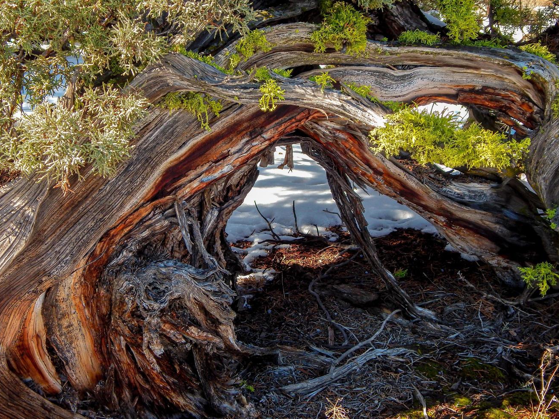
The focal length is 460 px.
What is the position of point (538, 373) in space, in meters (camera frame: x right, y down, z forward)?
(2.26, 1.43, 4.00)

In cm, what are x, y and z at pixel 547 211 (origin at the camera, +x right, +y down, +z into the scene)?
(229, 2, 391)

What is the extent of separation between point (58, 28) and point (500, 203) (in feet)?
13.8

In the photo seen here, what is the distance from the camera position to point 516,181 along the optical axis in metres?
4.80

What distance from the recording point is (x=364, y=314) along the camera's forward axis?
5160 millimetres

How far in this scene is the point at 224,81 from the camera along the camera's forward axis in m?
3.09

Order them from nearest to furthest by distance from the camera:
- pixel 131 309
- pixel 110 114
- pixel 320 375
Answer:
pixel 110 114
pixel 131 309
pixel 320 375

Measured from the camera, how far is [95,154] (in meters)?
2.52

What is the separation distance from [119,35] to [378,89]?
7.10ft

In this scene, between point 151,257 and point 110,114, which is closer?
point 110,114

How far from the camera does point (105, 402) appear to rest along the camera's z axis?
156 inches

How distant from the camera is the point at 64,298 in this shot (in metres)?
3.63

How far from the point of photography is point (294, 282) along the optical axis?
5.80 m

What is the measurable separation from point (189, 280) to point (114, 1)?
2.05 m

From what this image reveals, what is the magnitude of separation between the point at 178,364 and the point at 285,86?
2.45 metres

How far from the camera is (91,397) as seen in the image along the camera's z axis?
393cm

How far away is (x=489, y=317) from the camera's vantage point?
4.87 m

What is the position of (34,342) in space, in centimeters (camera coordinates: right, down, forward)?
(-192, 105, 366)

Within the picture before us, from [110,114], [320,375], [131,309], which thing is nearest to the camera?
[110,114]

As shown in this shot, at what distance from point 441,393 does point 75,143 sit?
3.50 m

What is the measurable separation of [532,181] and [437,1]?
1.78 meters

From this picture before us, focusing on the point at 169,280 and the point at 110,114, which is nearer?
the point at 110,114

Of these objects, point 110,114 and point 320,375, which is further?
point 320,375
